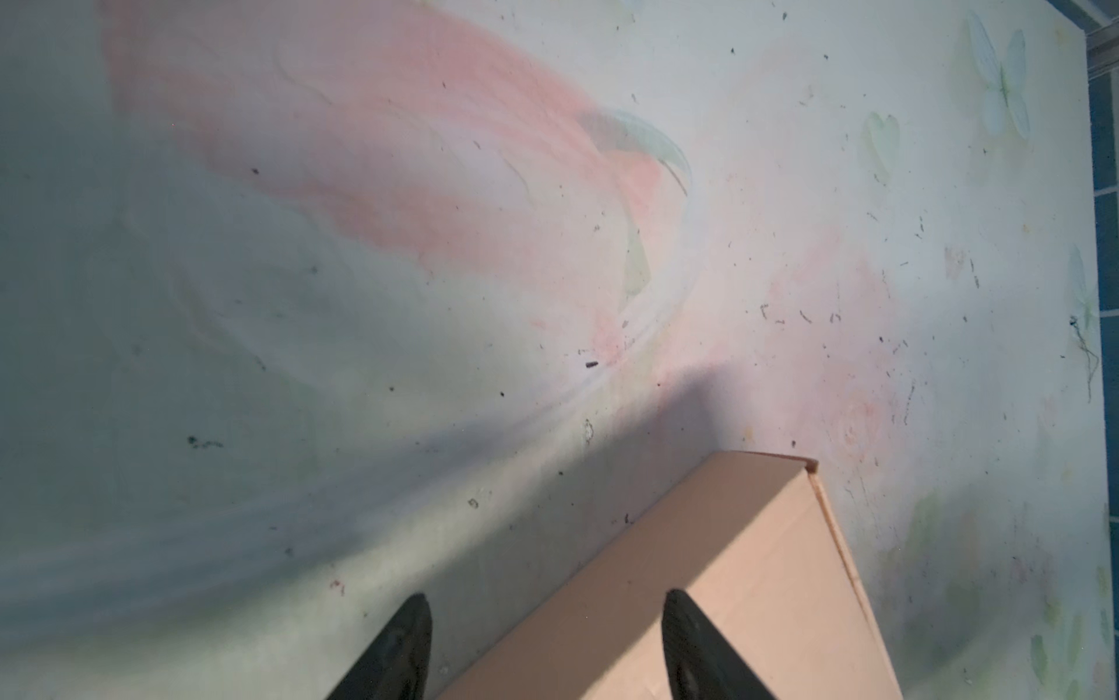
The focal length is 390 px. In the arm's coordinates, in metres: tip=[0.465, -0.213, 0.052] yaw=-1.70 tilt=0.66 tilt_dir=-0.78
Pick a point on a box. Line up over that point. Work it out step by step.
Box: at (740, 538)
Spot straight below the gripper: (488, 552)
Error right in the picture: about 0.066 m
Error up in the picture: about 0.008 m
Picture right, in the arm's axes = (cos(yaw), sin(yaw)) = (cos(-1.70), sin(-1.70)) = (-0.129, -0.992)
Picture up, in the arm's axes = (-sin(yaw), cos(yaw)) = (0.992, -0.129)
Move = error right * picture right + error up * picture up = 0.066 * (-0.129, -0.992) + 0.008 * (0.992, -0.129) = (-0.001, -0.067) m
New position = tip + move = (0.465, -0.213) + (-0.001, -0.067) = (0.464, -0.280) m
Length of the move = sqrt((-0.001)^2 + (-0.067)^2) = 0.067 m
Lined up before the move (within 0.02 m)? 0.067 >= 0.02, so no
